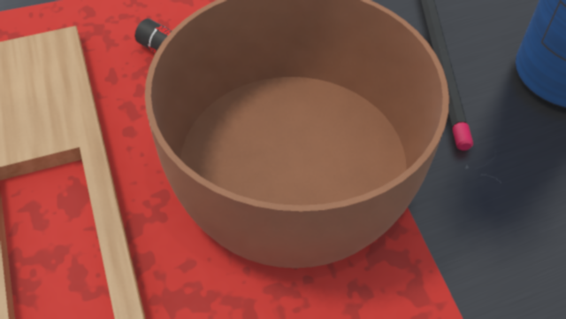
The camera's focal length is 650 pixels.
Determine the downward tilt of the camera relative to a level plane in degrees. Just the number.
54

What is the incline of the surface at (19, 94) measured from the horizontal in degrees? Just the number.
0

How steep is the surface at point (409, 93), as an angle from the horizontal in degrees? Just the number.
84

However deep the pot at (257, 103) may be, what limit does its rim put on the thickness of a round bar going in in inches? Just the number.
4.4

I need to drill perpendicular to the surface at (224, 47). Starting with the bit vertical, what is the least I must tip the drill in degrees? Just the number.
85

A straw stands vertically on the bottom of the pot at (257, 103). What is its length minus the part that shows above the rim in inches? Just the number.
2.0

